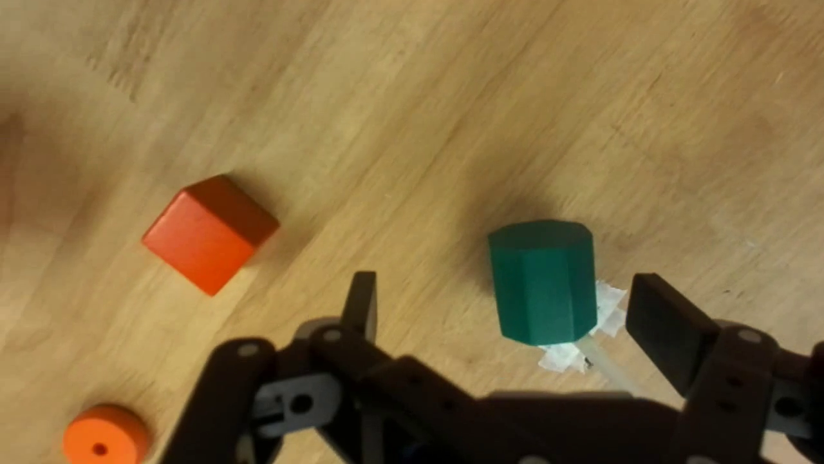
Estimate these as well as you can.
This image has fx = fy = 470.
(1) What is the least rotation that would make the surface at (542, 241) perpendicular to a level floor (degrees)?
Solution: 2
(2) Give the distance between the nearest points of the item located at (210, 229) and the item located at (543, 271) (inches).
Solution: 3.3
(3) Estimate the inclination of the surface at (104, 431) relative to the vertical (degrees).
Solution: 86
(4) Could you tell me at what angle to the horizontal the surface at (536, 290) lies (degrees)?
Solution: 3
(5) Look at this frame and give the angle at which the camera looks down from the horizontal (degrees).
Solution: 74
